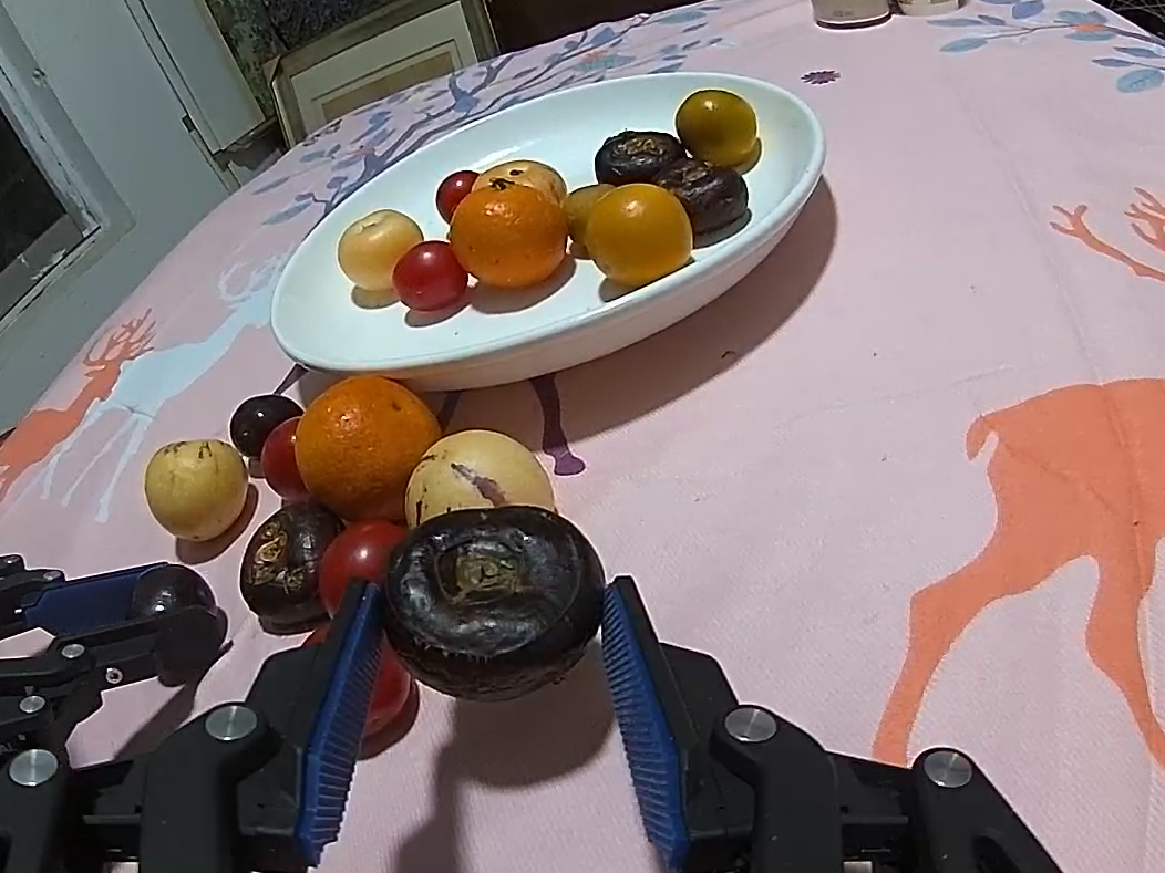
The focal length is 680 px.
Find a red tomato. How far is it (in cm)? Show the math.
Pixel: (431, 276)
Edges: (411, 249), (446, 308)
Size in the image = √((446 - 411)² + (308 - 249)²) = 69 px
Real size ≈ 2.9 cm
Depth = focal length · real size / size in the image = 680 · 2.9 / 69 = 28.6 cm
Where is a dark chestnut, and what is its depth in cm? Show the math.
Pixel: (492, 595)
Edges: (387, 602), (600, 602)
Size in the image = 600 - 387 = 213 px
Real size ≈ 3.8 cm
Depth = focal length · real size / size in the image = 680 · 3.8 / 213 = 12.1 cm
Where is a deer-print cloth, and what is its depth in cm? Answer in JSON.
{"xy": [1016, 470], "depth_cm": 13.4}
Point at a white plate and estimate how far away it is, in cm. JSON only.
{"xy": [492, 345], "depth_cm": 19.7}
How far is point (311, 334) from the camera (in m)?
0.284
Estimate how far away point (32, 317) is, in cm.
118.2
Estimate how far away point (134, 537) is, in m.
0.275
